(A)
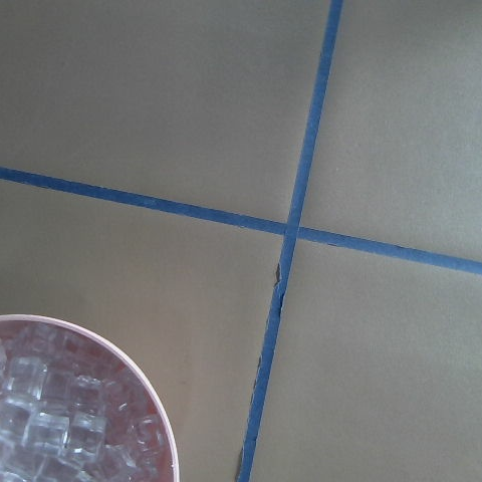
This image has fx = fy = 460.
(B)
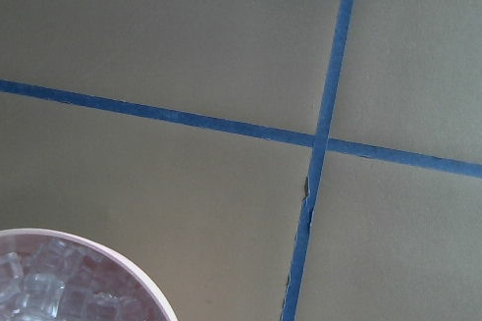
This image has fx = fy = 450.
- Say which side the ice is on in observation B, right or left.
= left
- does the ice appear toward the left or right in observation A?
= left
